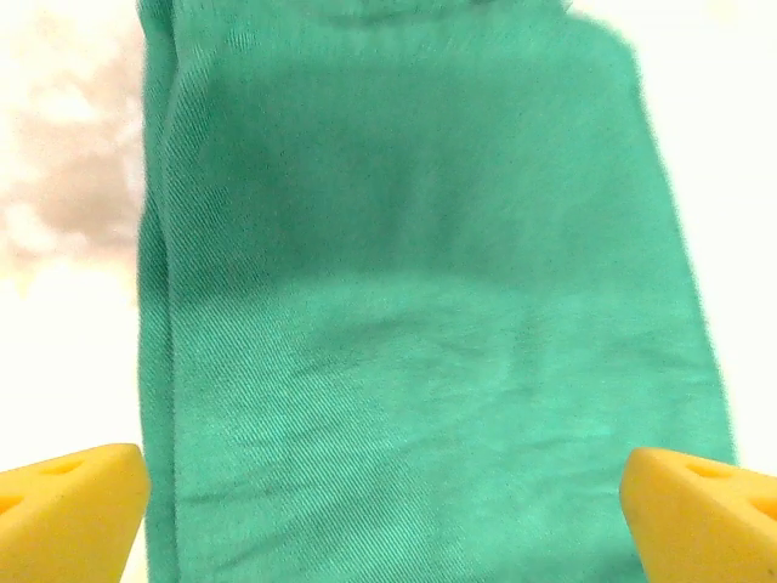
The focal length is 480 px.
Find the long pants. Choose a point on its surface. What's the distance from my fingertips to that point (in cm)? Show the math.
Where the fingertips would meet: at (384, 469), depth ≈ 9.4 cm
Long pants: at (413, 304), depth ≈ 20.9 cm
Ahead = object depth - fingertip depth = 20.9 - 9.4 = 11.5 cm
Right of the fingertips ≈ 1.4 cm
Down from the fingertips ≈ -3.0 cm
Total distance = √(ahead² + right² + down²) = √(11.5² + 1.4² + (-3.0)²) = 12.0 cm
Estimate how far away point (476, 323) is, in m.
0.21
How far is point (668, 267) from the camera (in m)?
0.23
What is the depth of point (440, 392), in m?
0.21
